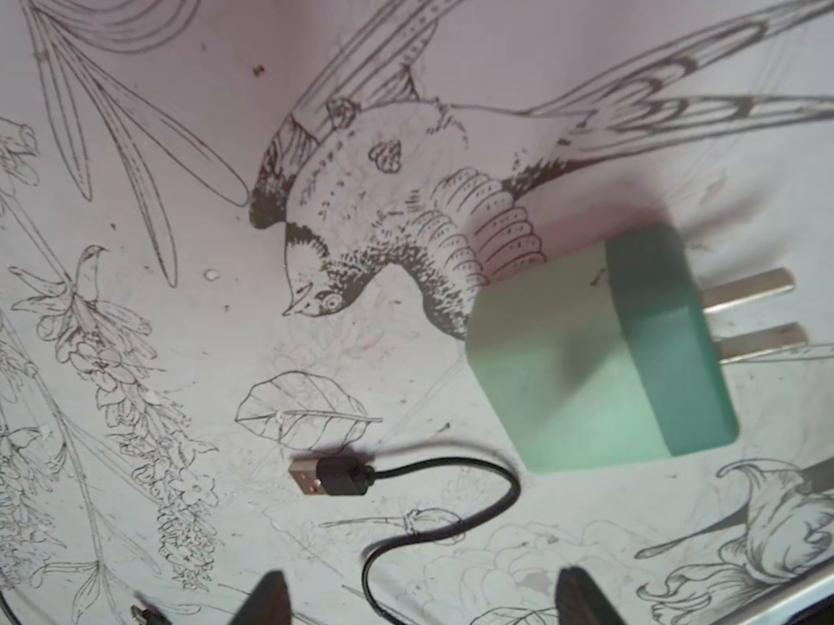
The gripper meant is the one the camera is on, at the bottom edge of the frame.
Follow the gripper's pointing line: does it get within 2.8 centimetres of the mint-green charger adapter? Yes or no?
no
